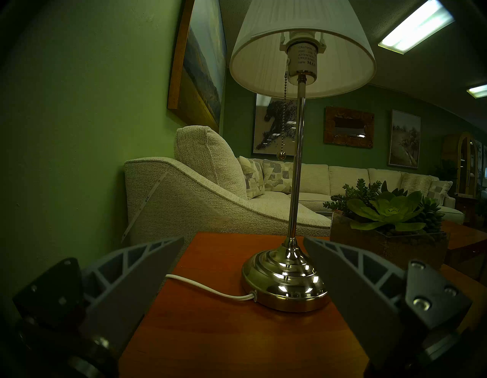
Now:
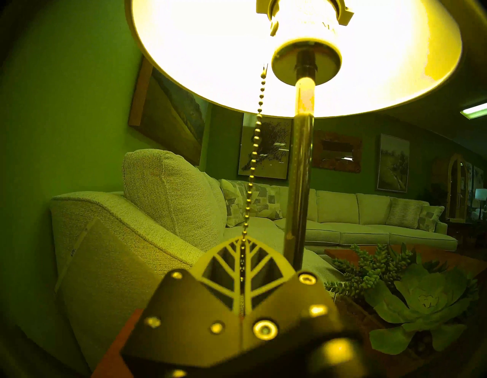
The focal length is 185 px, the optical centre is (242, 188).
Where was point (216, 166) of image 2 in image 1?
[232, 146]
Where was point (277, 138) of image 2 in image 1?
[289, 116]
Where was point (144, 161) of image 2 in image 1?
[193, 134]
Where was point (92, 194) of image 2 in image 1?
[160, 157]
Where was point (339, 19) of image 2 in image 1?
[318, 52]
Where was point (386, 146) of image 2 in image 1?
[397, 122]
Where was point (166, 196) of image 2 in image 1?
[210, 159]
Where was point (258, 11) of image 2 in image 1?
[280, 50]
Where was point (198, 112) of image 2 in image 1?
[216, 94]
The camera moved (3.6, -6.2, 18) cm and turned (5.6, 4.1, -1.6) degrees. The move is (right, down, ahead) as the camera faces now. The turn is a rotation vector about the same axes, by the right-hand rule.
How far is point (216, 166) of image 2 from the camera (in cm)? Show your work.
Same point in image 1: (232, 146)
Lens distortion: small
Without the rotation = (232, 146) rotated by (-5.6, -4.1, 1.6) degrees = (220, 164)
Shift in x = 220 - 216 = 4 px, too small to triangulate
Depth by eye ≈ 268.9 cm
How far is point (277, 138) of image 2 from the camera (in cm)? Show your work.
Same point in image 1: (289, 116)
Lens distortion: small
Without the rotation = (289, 116) rotated by (-5.6, -4.1, 1.6) degrees = (276, 138)
Shift in x = 276 - 277 = -1 px, too small to triangulate
Depth by eye ≈ 277.9 cm
